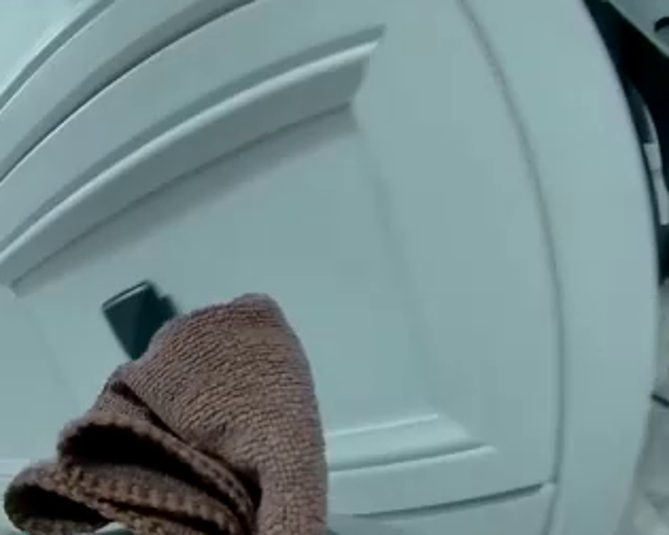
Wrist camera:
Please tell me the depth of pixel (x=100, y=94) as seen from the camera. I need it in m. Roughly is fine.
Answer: Somewhere near 0.11 meters.
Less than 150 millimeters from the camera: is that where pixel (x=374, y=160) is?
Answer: Yes
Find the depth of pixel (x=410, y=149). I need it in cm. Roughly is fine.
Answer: The camera is 11 centimeters from pixel (x=410, y=149).
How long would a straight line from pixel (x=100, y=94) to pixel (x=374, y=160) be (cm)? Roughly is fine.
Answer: Looks like 11 centimeters.
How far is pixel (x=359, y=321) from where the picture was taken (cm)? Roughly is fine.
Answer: I'd say 12 centimeters.
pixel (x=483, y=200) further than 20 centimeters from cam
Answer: No
